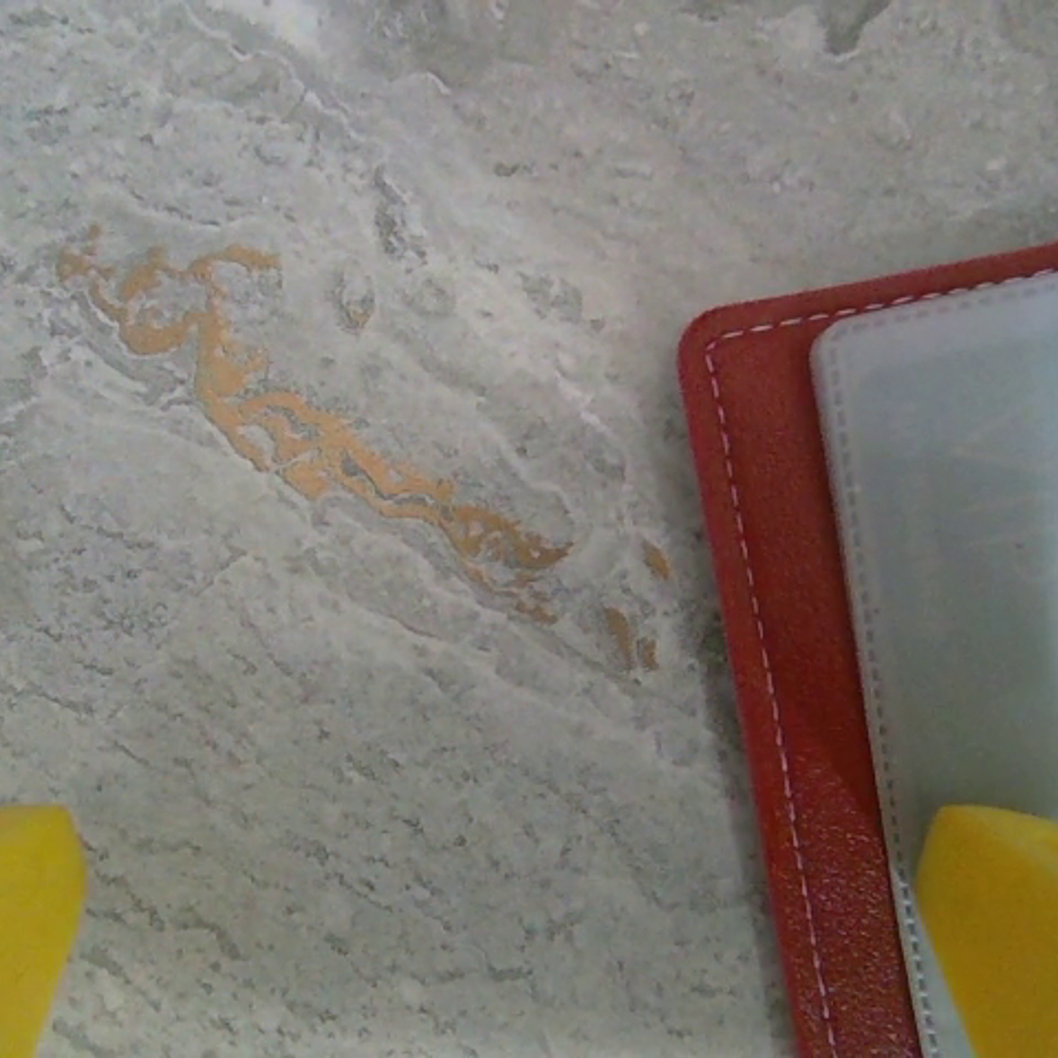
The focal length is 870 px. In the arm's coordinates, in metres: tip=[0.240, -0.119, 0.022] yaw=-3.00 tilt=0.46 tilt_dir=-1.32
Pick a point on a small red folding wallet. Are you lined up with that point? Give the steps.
Small red folding wallet: pixel (748, 386)
Spot straight below the gripper: (503, 824)
Offset right in the image ≈ 0.027 m
Offset up in the image ≈ 0.051 m
Image right, in the arm's axes = (cos(yaw), sin(yaw)) = (cos(-3.00), sin(-3.00)) = (-0.990, -0.141)
Image up, in the arm's axes = (-sin(yaw), cos(yaw)) = (0.141, -0.990)
Move = offset right × image right + offset up × image up = 0.027 × (-0.990, -0.141) + 0.051 × (0.141, -0.990) = (-0.020, -0.054) m
New position = tip + move = (0.240, -0.119) + (-0.020, -0.054) = (0.220, -0.173) m
Length of the move = √((-0.020)² + (-0.054)²) = 0.058 m
Lined up (within 0.02 m)? 0.058 ≥ 0.02, so no
